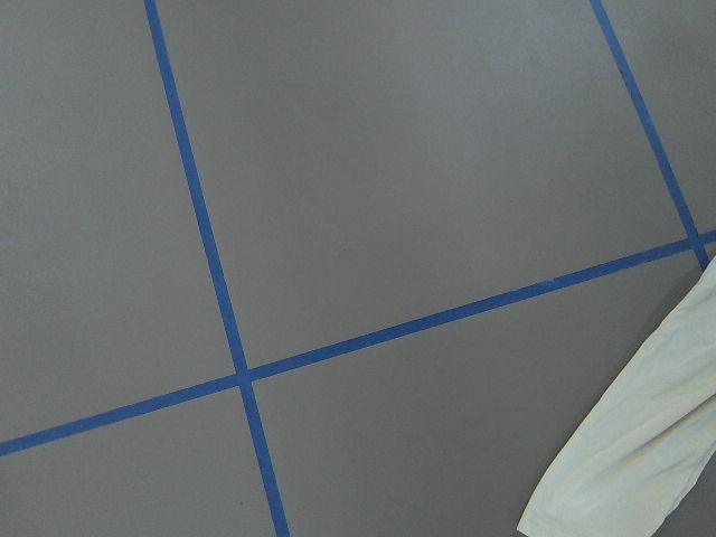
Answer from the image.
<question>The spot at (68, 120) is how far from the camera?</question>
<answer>451 mm</answer>
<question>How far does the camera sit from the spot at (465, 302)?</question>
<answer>431 mm</answer>
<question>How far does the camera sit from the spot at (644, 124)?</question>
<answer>464 mm</answer>
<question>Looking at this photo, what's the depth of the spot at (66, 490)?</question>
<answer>398 mm</answer>
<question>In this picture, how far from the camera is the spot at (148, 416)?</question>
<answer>409 mm</answer>
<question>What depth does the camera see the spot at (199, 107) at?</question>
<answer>456 mm</answer>
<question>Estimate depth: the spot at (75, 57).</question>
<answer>462 mm</answer>
